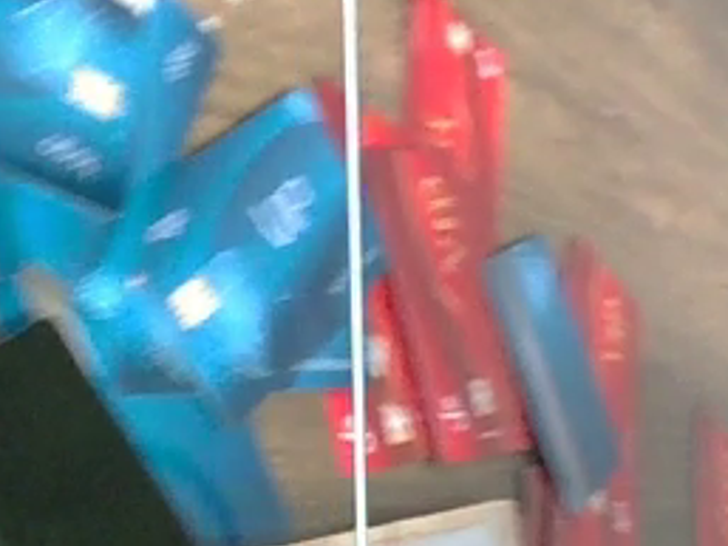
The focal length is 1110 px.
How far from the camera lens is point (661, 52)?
55.0cm

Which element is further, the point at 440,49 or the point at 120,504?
the point at 440,49

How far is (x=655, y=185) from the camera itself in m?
0.495

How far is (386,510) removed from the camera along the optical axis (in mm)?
280

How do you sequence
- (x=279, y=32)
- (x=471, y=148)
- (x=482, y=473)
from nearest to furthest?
(x=279, y=32) < (x=482, y=473) < (x=471, y=148)

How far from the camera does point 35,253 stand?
0.689 feet

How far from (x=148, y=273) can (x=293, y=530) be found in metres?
0.067

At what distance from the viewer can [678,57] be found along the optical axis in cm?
57.3

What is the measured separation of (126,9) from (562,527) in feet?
0.668

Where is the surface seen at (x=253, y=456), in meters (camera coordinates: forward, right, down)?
(0.246, -0.025, 0.041)

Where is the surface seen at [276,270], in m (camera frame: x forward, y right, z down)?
(0.266, -0.021, -0.001)

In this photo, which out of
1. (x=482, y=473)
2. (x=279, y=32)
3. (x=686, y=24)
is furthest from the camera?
(x=686, y=24)

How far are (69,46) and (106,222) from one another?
0.125ft

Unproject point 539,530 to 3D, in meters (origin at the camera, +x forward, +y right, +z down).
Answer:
(0.337, 0.053, 0.078)

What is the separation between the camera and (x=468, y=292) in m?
0.334

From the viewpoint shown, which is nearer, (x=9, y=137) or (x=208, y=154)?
(x=9, y=137)

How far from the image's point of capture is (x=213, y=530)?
0.231 m

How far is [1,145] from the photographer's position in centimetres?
21.0

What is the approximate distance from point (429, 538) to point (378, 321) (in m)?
0.058

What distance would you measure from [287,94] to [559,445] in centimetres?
14.5

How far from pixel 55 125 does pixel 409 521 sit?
133 millimetres

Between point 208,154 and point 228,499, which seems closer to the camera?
point 228,499

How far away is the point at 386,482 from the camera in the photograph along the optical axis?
0.282m
